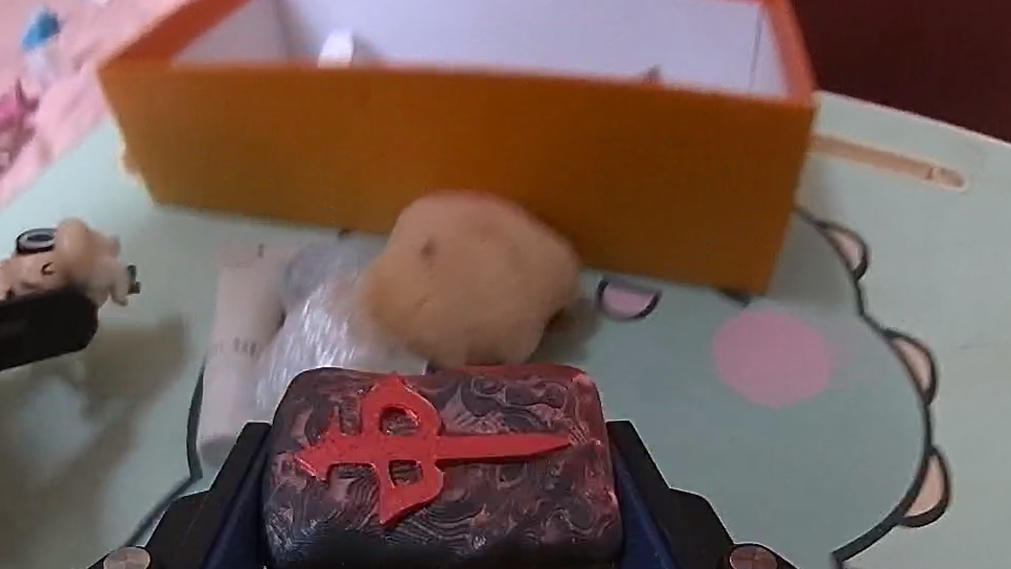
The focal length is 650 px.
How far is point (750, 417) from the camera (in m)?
0.154
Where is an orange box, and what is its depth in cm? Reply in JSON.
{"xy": [632, 93], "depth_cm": 14.9}
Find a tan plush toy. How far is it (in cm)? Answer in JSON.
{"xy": [468, 281], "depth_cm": 15.9}
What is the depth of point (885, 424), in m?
0.144
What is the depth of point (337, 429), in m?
0.102
